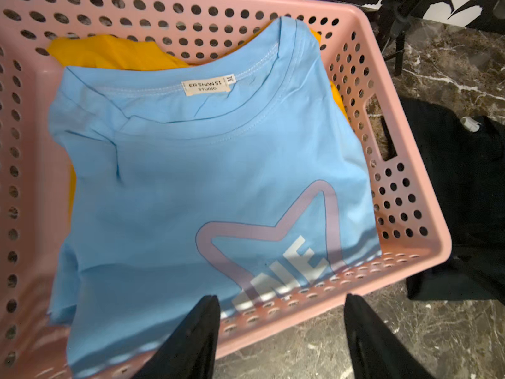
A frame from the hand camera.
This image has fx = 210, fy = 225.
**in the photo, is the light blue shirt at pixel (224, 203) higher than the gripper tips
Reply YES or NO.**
YES

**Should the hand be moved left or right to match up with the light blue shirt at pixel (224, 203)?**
left

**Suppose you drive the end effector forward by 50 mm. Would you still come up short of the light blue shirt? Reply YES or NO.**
YES

